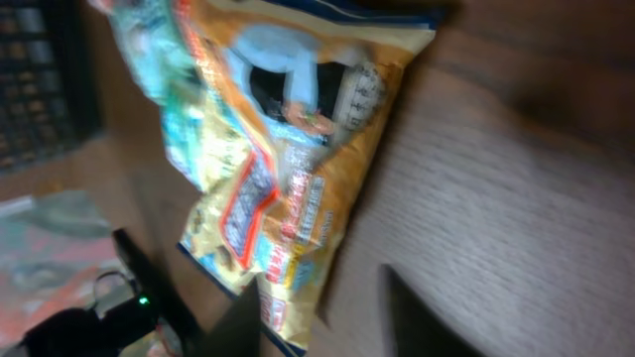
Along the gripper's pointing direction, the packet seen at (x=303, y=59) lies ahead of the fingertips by 52mm.
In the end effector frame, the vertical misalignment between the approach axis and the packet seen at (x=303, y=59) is 61mm up.
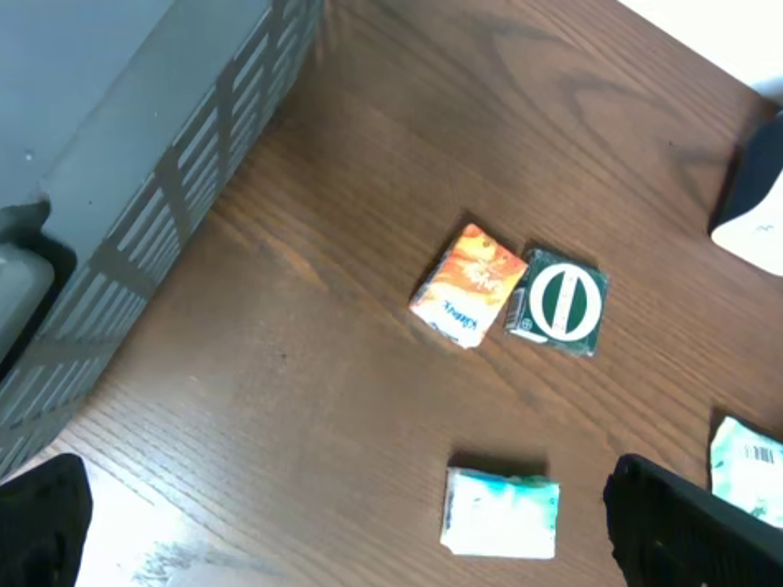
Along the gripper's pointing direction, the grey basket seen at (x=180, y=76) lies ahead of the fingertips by 124mm.
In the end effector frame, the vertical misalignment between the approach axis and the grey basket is 60mm up.
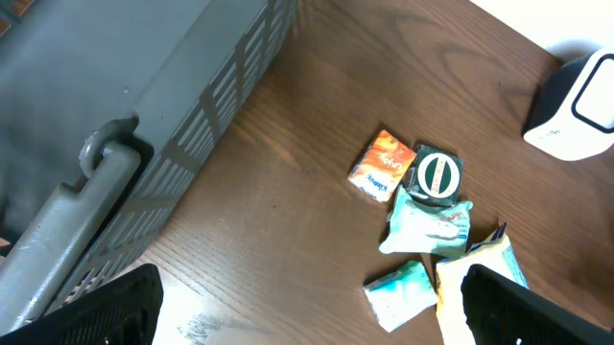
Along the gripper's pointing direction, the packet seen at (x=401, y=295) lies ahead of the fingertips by 184mm.
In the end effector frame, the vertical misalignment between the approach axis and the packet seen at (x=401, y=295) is 207mm down.
